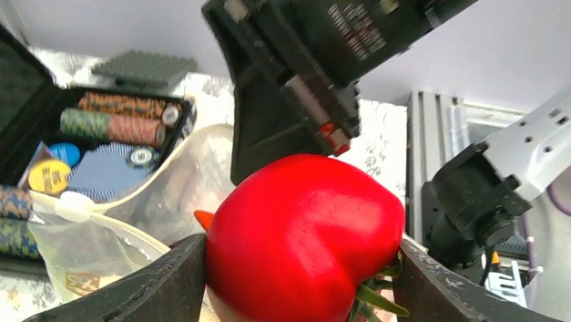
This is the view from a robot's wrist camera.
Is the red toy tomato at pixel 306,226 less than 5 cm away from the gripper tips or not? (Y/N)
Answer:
Y
